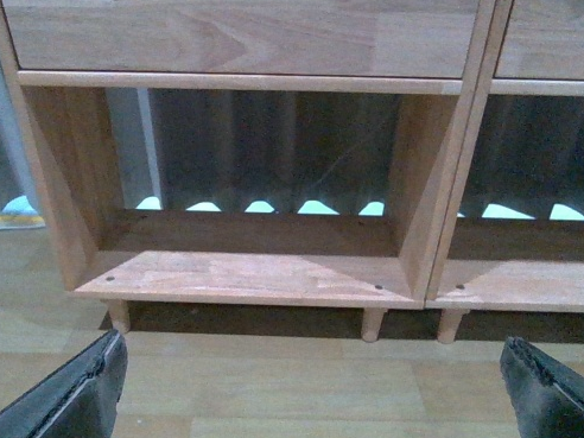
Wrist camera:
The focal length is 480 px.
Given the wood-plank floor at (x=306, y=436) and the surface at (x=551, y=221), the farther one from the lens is the surface at (x=551, y=221).
